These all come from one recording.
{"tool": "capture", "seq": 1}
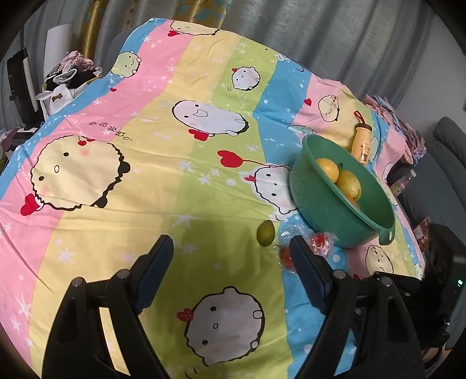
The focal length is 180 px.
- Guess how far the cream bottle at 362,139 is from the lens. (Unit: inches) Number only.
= 18.5
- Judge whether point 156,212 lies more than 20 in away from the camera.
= no
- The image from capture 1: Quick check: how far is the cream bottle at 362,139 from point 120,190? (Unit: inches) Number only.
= 25.9
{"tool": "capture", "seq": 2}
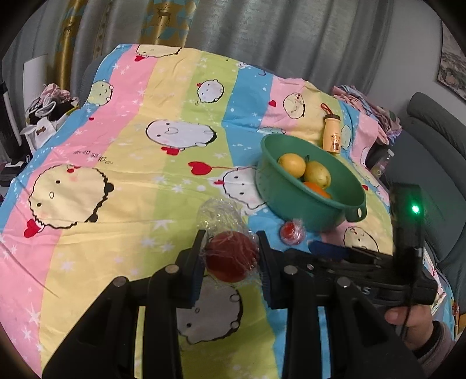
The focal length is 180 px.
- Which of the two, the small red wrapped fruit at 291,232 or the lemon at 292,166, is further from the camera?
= lemon
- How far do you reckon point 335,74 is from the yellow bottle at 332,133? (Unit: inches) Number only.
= 32.4
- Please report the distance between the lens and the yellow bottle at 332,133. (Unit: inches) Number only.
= 21.0
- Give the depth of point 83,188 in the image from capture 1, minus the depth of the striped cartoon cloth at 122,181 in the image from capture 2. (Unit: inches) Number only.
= -3.2
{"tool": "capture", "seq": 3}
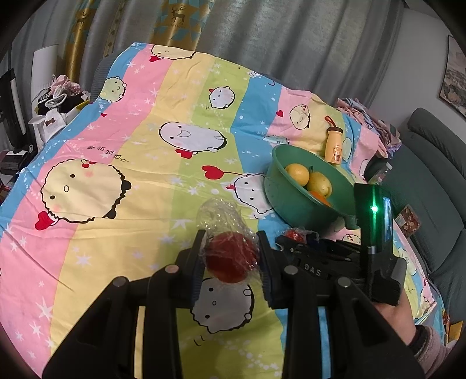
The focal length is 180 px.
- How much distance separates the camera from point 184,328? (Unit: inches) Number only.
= 5.0
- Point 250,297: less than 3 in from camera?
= no
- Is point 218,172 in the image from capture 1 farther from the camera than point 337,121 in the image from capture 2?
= no
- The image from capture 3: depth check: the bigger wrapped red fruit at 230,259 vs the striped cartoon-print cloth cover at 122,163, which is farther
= striped cartoon-print cloth cover
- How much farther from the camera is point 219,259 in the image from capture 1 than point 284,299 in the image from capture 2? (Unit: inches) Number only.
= 3.8
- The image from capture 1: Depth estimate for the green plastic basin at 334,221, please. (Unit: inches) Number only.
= 7.4
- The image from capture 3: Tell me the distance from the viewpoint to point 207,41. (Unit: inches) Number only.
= 26.0
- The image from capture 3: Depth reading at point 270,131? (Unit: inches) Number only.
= 22.2
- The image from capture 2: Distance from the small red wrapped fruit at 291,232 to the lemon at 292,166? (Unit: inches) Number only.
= 6.3
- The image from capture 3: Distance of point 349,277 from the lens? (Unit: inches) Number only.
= 4.4
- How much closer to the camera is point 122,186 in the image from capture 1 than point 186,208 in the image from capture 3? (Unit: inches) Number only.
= 2.8
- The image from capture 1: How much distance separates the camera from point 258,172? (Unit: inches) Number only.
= 10.9
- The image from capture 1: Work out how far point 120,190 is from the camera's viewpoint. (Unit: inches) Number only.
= 6.7
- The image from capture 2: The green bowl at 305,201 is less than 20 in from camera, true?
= yes
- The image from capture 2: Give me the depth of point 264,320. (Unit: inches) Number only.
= 5.6
